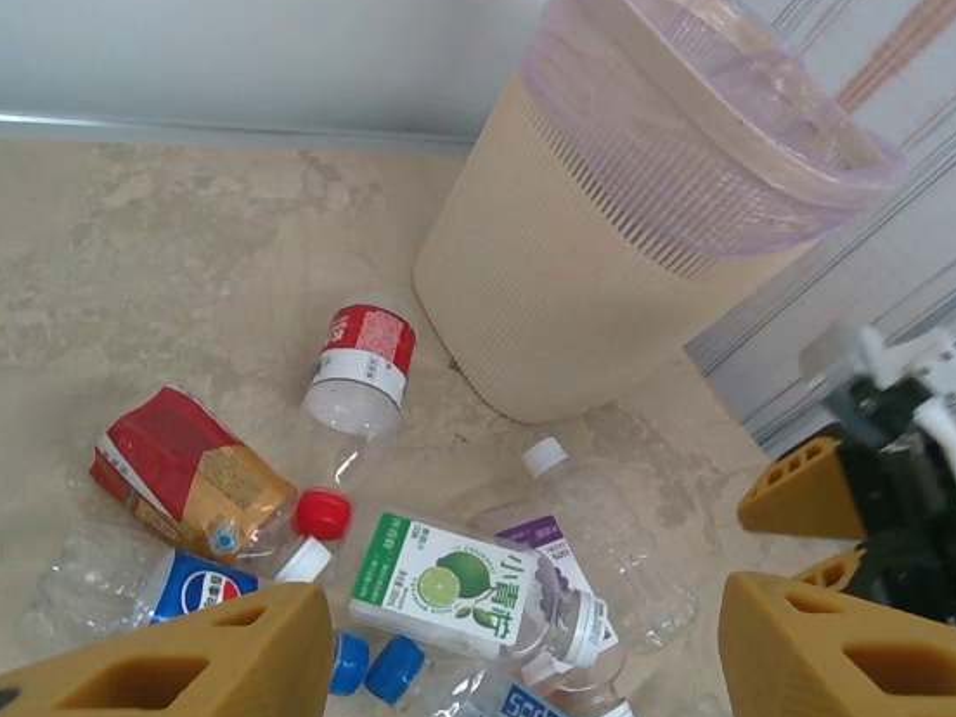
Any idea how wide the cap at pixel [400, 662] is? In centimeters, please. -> 2.2
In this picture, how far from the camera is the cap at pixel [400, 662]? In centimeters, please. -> 35.2
